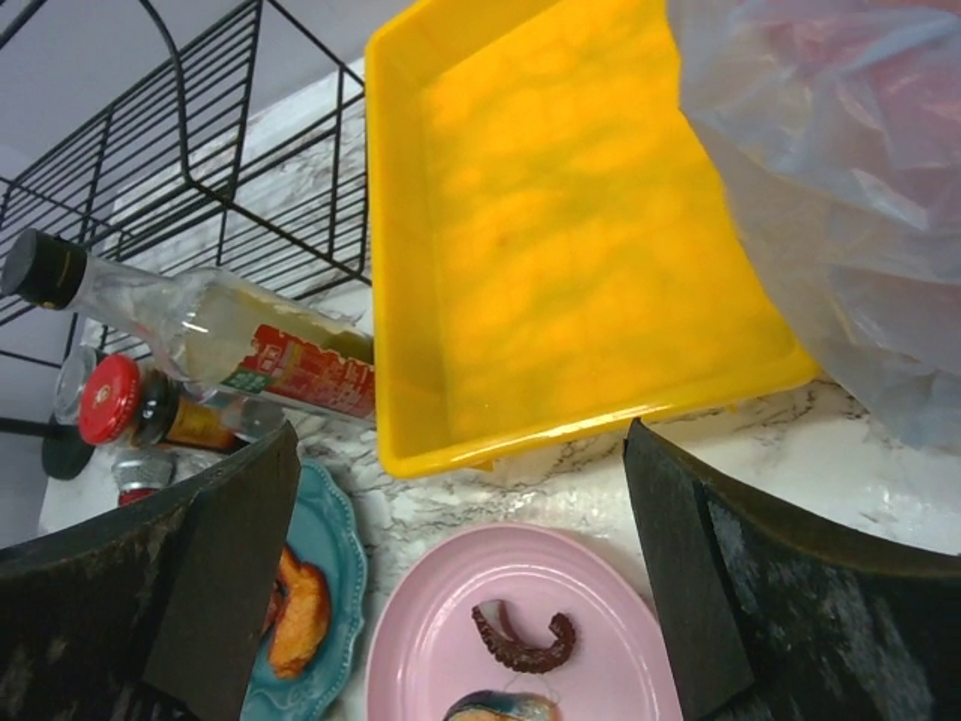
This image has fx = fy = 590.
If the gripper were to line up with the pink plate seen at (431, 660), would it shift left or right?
Left!
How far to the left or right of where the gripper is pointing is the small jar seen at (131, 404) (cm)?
I'd say 23.6 centimeters to the left.
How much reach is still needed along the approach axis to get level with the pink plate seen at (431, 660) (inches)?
The pink plate seen at (431, 660) is 0.6 inches ahead.
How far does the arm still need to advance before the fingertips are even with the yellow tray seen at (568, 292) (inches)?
8.1 inches along the approach axis.
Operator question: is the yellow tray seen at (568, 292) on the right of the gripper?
Yes.
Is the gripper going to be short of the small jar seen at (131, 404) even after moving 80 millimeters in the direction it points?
Yes.
